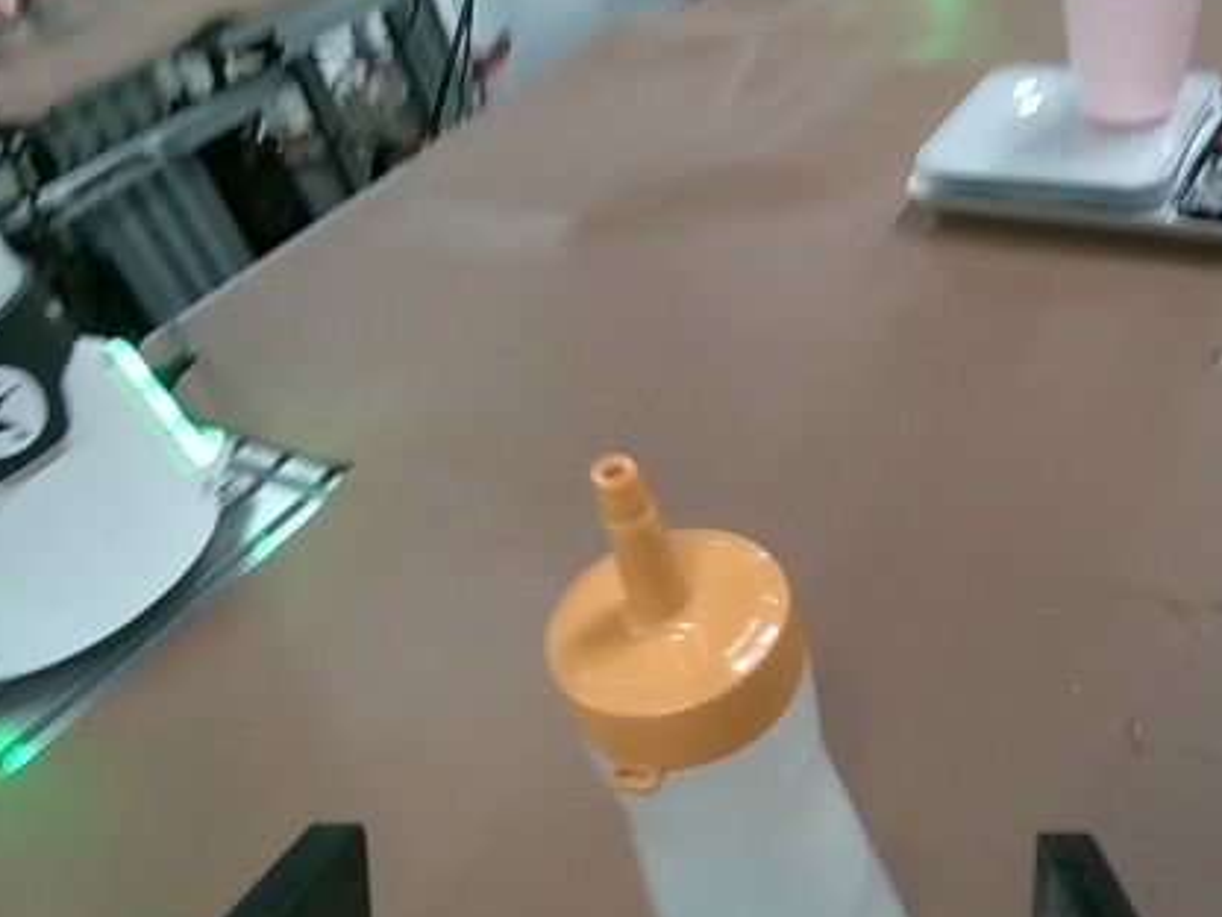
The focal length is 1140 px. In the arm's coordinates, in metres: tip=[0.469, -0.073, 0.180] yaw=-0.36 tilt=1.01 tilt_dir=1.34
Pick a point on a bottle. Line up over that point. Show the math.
Bottle: pixel (724, 844)
Where the gripper would land: below the picture
Gap right in the picture ~ -0.019 m
Gap up in the picture ~ 0.050 m
Picture right, in the arm's axes = (cos(yaw), sin(yaw)) = (cos(-0.36), sin(-0.36)) = (0.936, -0.352)
Picture up, in the arm's axes = (-sin(yaw), cos(yaw)) = (0.352, 0.936)
Move = gap right * picture right + gap up * picture up = -0.019 * (0.936, -0.352) + 0.050 * (0.352, 0.936) = (0.000, 0.053) m
Target = tip + move = (0.469, -0.073) + (0.000, 0.053) = (0.469, -0.020) m
Length of the move = sqrt(0.000**2 + 0.053**2) = 0.053 m
Lined up before the move (within 0.02 m)? 0.053 >= 0.02, so no
